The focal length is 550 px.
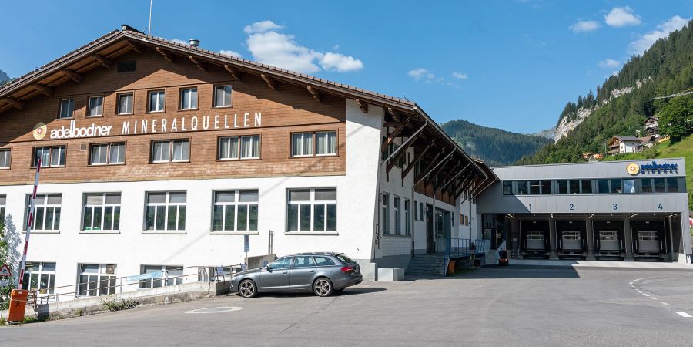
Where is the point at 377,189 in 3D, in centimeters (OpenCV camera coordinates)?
(135, 68, 2380)

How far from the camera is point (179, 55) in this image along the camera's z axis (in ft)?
88.8

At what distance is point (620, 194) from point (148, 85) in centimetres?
4359

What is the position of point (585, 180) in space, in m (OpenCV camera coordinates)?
(23.13, 0.63, 53.28)

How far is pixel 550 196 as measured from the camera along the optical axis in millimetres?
54656

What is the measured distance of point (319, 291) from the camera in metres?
18.1

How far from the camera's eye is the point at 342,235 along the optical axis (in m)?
23.9

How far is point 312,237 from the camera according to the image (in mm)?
24219

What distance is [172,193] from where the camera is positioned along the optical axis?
26.9 metres

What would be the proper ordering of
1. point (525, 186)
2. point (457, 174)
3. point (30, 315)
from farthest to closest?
point (525, 186) > point (457, 174) > point (30, 315)

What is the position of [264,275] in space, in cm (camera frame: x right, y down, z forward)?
(-279, 347, 1873)

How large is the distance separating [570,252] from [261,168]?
4793 centimetres

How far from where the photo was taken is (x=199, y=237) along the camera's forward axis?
25969 mm

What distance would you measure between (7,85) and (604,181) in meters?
48.9

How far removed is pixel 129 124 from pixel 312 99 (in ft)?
32.9

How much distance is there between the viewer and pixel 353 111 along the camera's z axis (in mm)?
24250

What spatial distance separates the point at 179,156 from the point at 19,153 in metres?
9.94

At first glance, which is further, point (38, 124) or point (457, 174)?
point (457, 174)

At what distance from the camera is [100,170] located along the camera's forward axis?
2814 cm

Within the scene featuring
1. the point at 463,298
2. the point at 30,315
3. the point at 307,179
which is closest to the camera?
the point at 463,298

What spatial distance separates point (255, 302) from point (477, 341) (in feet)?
31.3
